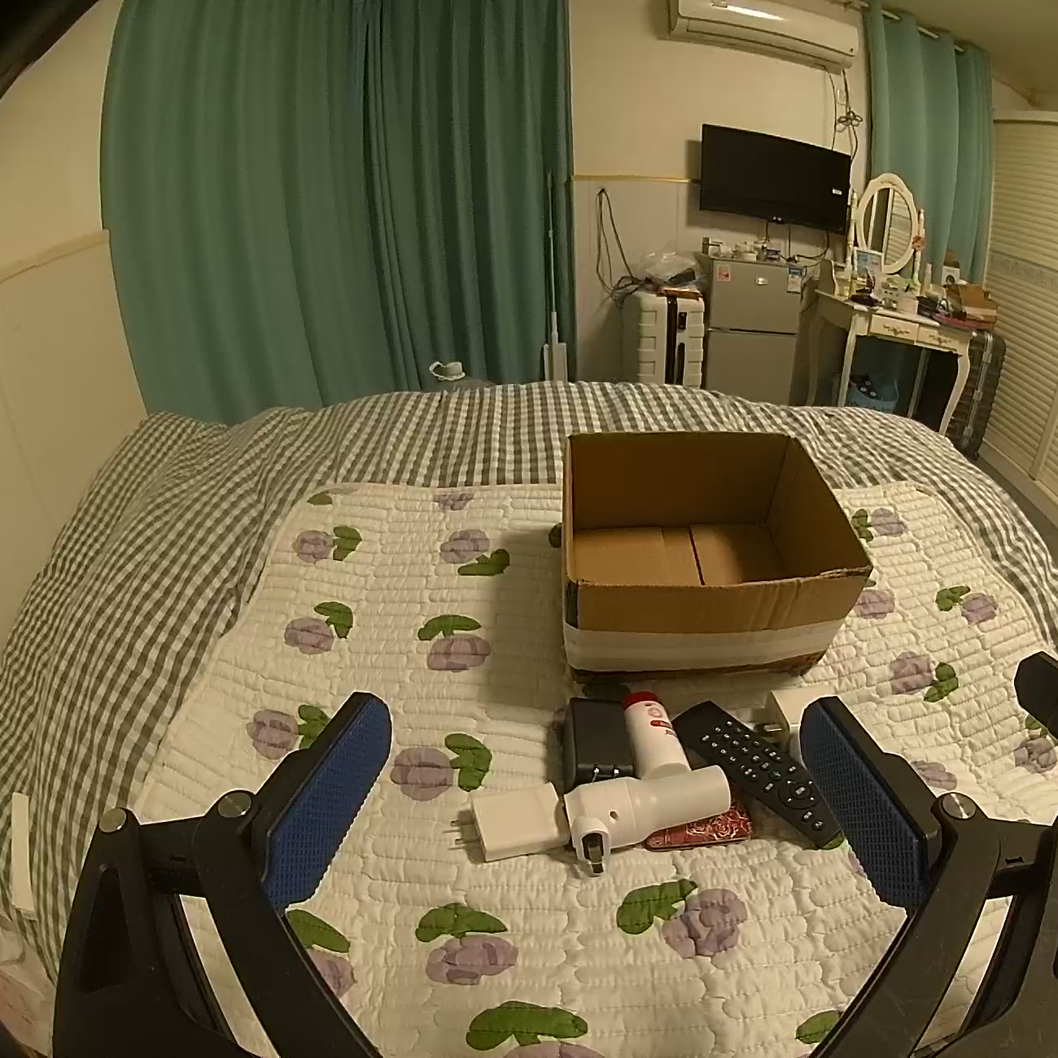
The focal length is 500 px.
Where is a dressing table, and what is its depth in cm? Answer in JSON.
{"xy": [896, 325], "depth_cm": 169.1}
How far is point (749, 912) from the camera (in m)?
0.204
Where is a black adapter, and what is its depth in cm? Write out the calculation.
Pixel: (596, 741)
Opposite edges: (561, 745), (629, 740)
Apparent size = sqrt((629 - 561)**2 + (745 - 740)**2) = 68 px
Real size ~ 4.5 cm
Depth = focal length * real size / apparent size = 500 * 4.5 / 68 = 33.1 cm
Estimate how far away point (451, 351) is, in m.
2.262
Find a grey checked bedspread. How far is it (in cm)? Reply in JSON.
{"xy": [166, 529], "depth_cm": 41.4}
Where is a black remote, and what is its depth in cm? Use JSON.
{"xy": [754, 767], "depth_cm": 29.5}
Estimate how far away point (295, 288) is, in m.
1.259
